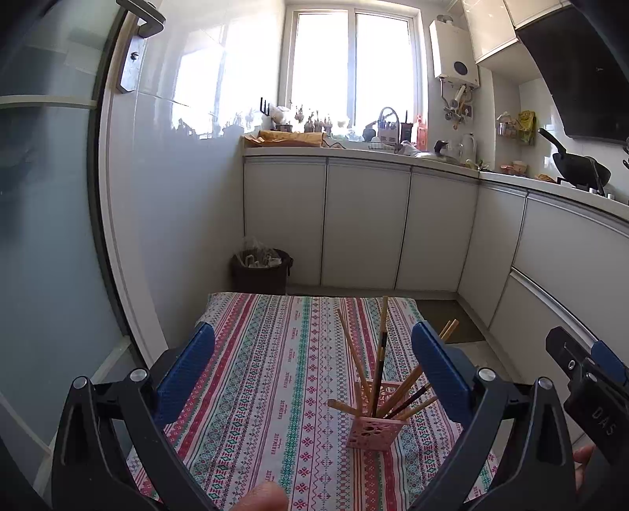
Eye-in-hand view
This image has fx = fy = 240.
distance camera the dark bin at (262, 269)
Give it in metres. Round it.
Depth: 0.97 m.

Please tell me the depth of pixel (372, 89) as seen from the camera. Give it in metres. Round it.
About 1.45 m.

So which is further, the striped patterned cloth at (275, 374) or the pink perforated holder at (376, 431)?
the striped patterned cloth

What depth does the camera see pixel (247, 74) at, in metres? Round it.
Its depth is about 0.91 m.

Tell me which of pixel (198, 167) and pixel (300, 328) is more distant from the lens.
I think pixel (198, 167).

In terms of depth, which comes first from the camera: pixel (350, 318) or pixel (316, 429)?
Pixel (316, 429) is closer.

